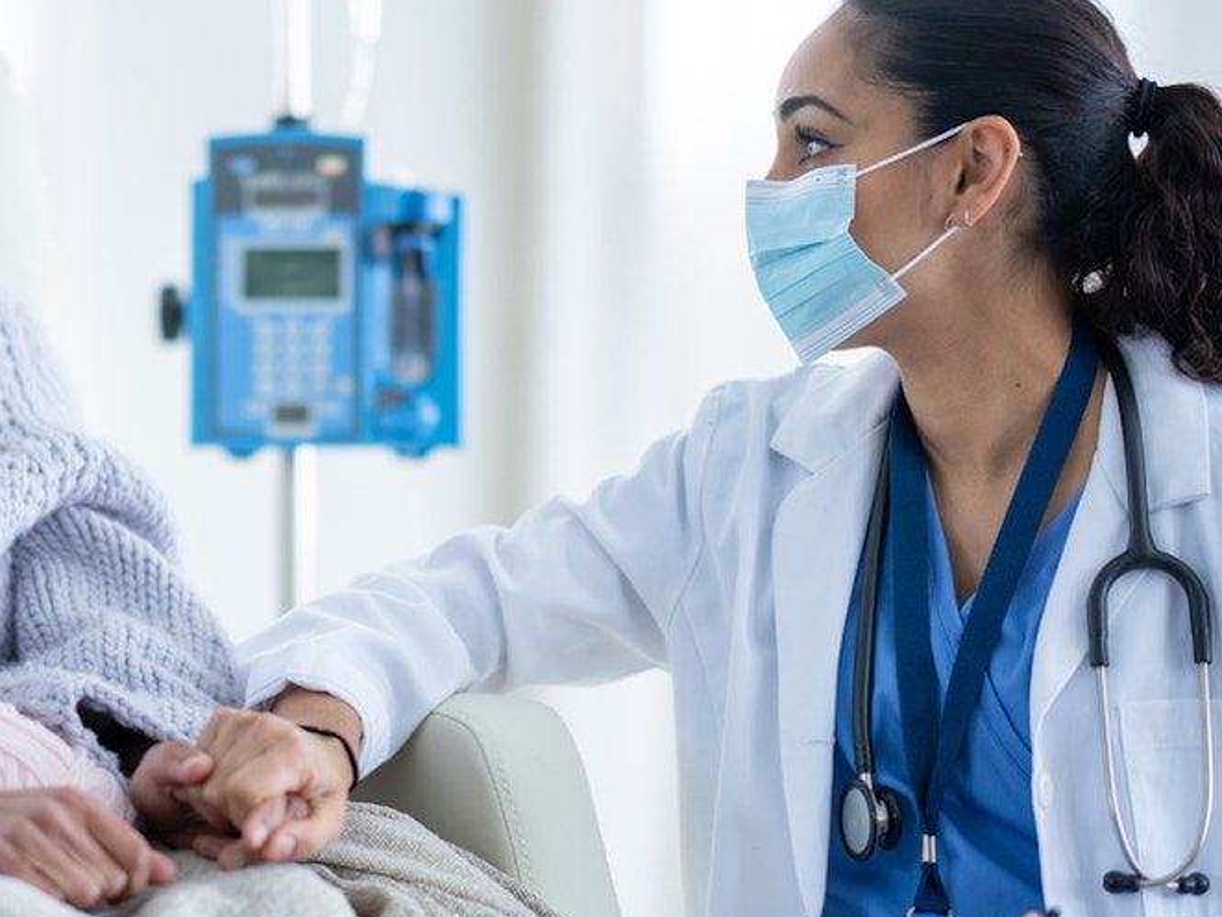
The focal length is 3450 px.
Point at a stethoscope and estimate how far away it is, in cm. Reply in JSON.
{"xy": [882, 810], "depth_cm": 201.2}
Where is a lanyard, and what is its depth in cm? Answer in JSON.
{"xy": [982, 611], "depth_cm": 203.0}
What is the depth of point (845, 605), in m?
2.10
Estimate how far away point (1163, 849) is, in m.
1.94
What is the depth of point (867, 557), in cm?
210.6
